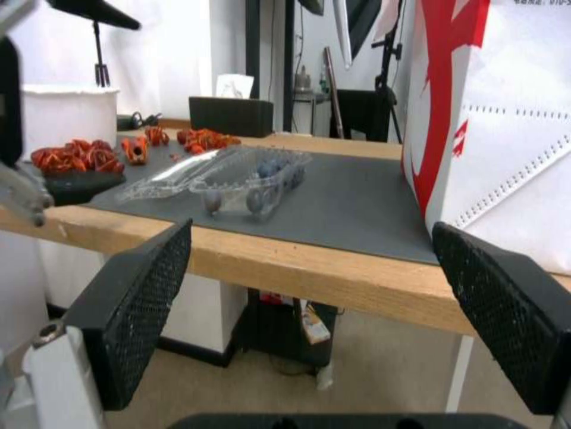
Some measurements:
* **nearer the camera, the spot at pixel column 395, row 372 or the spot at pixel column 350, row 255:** spot at pixel column 350, row 255
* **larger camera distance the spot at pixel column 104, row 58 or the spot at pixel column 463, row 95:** spot at pixel column 104, row 58
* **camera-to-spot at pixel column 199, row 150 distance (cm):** 56.6
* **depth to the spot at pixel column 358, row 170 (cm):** 52.1
